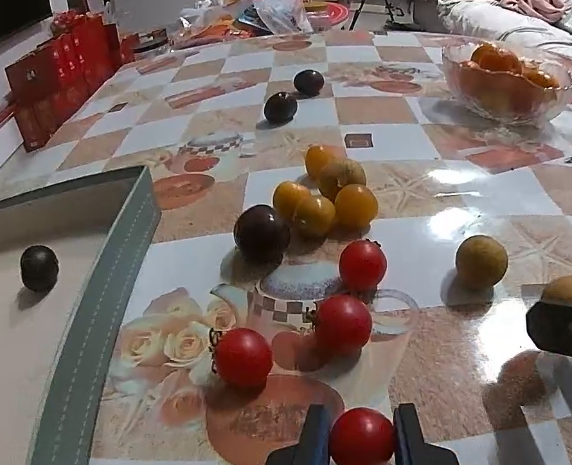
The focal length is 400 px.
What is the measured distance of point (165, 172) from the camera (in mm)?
286

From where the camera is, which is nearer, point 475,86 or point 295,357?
point 295,357

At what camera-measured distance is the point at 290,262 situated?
19.6 cm

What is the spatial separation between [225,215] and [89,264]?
8.7 centimetres

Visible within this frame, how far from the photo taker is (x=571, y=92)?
0.877 feet

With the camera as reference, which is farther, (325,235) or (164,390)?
(325,235)

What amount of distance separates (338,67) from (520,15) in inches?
63.15

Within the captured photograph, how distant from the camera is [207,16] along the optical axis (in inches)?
42.43

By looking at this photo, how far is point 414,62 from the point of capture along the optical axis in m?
0.447

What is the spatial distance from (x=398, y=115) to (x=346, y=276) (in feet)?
0.671

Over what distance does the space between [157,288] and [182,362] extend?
4.9 cm

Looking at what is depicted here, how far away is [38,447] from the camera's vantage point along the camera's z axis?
97 mm

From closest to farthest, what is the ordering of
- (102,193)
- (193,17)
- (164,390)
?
1. (164,390)
2. (102,193)
3. (193,17)

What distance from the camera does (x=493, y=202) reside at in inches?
8.58

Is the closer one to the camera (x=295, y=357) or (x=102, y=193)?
(x=295, y=357)

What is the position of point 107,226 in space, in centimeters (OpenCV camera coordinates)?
(-11.5, -0.8, 23.8)

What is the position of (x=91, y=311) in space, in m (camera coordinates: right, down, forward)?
(-0.083, 0.028, 0.150)

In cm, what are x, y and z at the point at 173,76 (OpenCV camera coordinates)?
(-15.4, -20.9, 48.7)

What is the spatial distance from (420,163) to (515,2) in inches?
79.98

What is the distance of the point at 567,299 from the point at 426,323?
62 mm

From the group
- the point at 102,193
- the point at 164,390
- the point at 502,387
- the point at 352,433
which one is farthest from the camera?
the point at 102,193

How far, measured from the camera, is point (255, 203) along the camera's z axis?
24.0 centimetres

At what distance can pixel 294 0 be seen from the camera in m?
0.897
